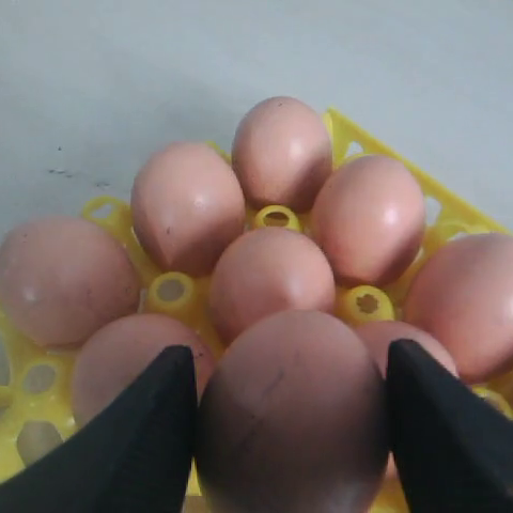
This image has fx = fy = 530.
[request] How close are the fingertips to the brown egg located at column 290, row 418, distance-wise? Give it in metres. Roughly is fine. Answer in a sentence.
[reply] The fingertips are 0.02 m from the brown egg located at column 290, row 418.
